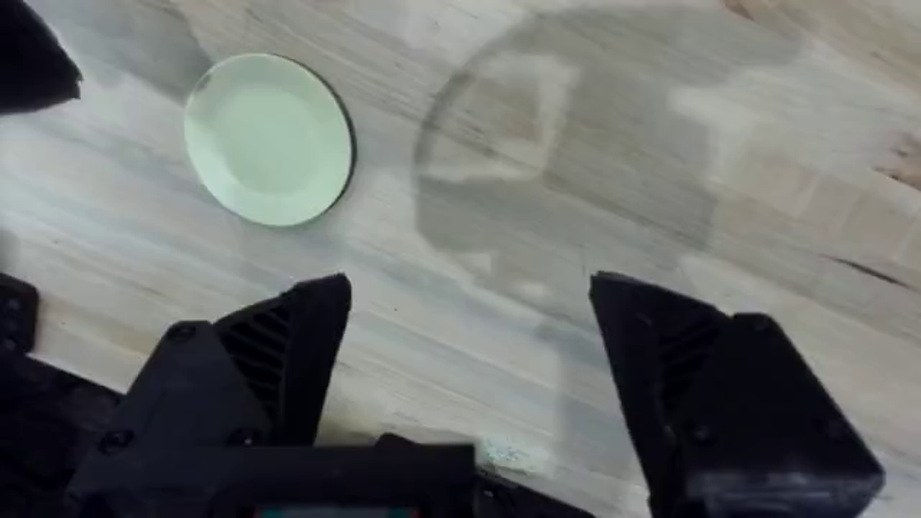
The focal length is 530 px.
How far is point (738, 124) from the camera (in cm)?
32.9
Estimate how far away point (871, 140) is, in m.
0.325
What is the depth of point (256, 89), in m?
0.346
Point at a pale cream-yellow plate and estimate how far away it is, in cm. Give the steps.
Location: (269, 148)
Edges: (205, 75), (333, 203)
Apparent span = sqrt((333 - 205)^2 + (203 - 75)^2) = 181 px
Actual span ≈ 11.8 cm
Depth = focal length * actual span / apparent span = 530 * 11.8 / 181 = 34.6 cm
